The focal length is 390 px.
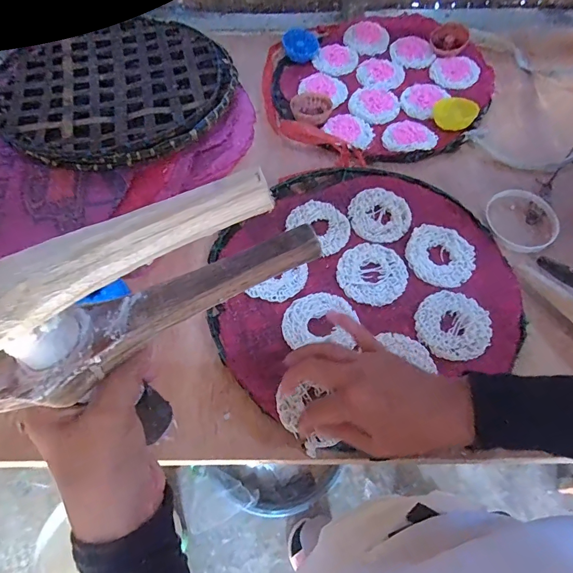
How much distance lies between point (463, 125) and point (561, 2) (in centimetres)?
59.7

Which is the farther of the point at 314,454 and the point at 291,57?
the point at 291,57

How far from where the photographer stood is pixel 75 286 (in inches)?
7.00

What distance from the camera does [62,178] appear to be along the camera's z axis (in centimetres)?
51.5

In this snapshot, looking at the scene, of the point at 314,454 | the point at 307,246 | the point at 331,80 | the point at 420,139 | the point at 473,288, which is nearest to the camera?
the point at 307,246

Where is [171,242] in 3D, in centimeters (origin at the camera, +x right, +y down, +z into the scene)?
(-5.2, -2.0, 17.8)

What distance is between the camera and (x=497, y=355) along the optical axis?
1.327ft

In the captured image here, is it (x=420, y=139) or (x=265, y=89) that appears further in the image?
(x=265, y=89)

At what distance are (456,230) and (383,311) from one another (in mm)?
150

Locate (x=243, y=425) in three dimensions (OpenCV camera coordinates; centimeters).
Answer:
(-4.2, 13.5, 38.3)

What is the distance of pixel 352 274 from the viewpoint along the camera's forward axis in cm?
45.4

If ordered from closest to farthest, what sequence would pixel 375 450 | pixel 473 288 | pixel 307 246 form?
1. pixel 307 246
2. pixel 375 450
3. pixel 473 288

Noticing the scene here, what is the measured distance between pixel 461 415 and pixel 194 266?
12.47 inches

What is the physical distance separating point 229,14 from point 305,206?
2.061 ft

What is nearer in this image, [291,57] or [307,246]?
[307,246]

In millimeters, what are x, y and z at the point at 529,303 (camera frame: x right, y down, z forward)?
(275, 20, 446)

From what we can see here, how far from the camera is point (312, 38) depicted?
0.67m

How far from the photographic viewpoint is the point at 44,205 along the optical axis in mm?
498

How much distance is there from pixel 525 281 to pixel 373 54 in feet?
1.60

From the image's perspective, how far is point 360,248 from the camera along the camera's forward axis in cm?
47.0

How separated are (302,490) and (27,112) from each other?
106.7 cm

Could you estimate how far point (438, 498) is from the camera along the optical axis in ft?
1.43

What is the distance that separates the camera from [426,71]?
66.4 cm
